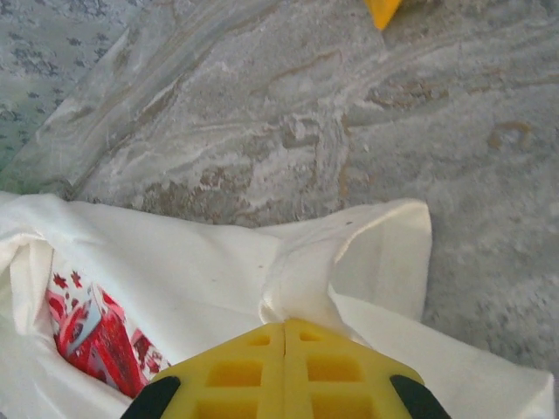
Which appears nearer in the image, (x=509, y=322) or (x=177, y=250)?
(x=509, y=322)

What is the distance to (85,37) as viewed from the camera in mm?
387

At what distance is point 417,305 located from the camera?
14.7 cm

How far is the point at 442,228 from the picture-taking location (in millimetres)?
149

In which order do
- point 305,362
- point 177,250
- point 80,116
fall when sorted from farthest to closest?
point 80,116
point 177,250
point 305,362

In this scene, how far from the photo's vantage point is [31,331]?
1.122 ft

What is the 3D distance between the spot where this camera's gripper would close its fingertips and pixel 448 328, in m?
0.086

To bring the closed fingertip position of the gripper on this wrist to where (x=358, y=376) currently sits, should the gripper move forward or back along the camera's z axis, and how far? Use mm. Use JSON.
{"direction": "back", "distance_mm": 26}

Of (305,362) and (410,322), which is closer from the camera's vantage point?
(305,362)

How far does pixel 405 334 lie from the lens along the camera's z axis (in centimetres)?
13.3

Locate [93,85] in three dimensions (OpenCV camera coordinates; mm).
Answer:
(-209, -139, 378)

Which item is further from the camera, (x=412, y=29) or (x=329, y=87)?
(x=329, y=87)

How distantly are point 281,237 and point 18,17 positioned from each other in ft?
1.245

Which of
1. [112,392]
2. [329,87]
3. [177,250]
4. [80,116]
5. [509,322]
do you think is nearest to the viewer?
[509,322]

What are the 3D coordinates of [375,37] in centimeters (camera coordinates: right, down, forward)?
(5.1, -9.3, 18.1)

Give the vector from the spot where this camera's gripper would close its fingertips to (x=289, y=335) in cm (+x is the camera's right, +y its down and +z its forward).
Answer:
(0.1, -0.5, -1.2)

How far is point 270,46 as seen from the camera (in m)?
0.226

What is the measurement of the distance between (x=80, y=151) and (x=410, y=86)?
0.353 metres

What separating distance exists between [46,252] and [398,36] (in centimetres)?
37.6

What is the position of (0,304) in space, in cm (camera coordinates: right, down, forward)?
(-31.0, 10.4, 37.4)

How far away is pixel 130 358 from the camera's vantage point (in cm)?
26.3

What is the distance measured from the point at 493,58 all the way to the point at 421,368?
0.134 meters

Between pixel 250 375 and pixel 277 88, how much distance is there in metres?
0.184

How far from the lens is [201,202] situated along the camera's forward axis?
245 millimetres

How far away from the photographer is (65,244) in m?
0.270

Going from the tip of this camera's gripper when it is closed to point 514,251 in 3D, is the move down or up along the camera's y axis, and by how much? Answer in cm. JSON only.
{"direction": "up", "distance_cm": 1.9}

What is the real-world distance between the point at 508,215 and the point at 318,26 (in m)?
0.149
